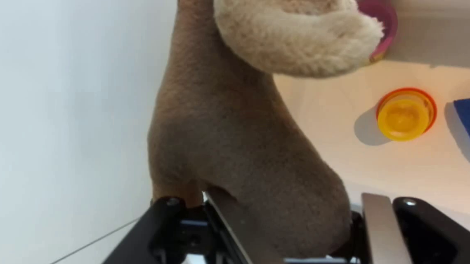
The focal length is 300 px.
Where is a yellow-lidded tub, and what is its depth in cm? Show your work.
Location: (403, 119)
Endpoints: (406, 87), (406, 141)
Apparent span = 141 - 87 = 54 px
Physical span ≈ 5.5 cm
Distance = focal length × physical span / apparent span = 300 × 5.5 / 54 = 30.6 cm
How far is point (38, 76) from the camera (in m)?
0.482
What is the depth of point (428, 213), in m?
0.111
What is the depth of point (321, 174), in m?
0.112
